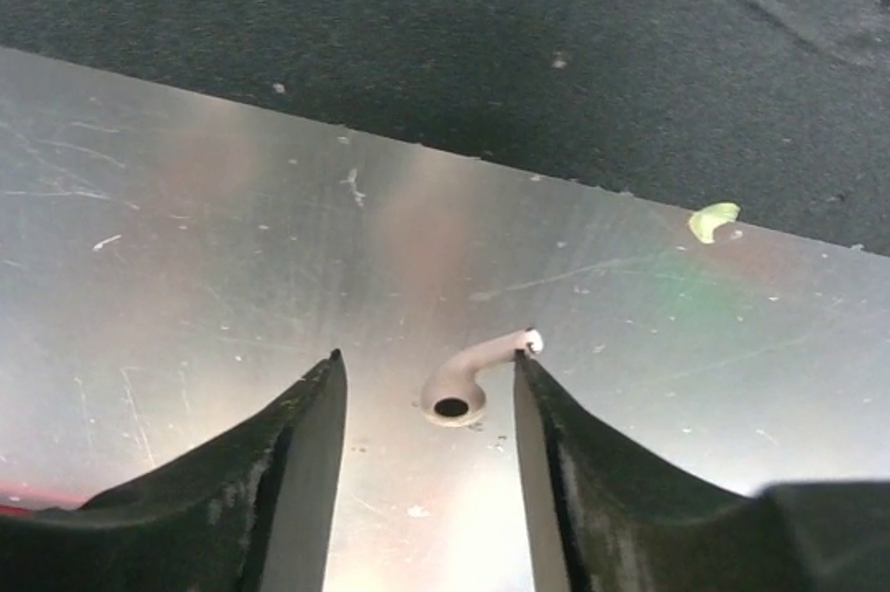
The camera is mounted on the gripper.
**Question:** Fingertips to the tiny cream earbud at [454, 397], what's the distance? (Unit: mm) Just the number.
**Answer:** 20

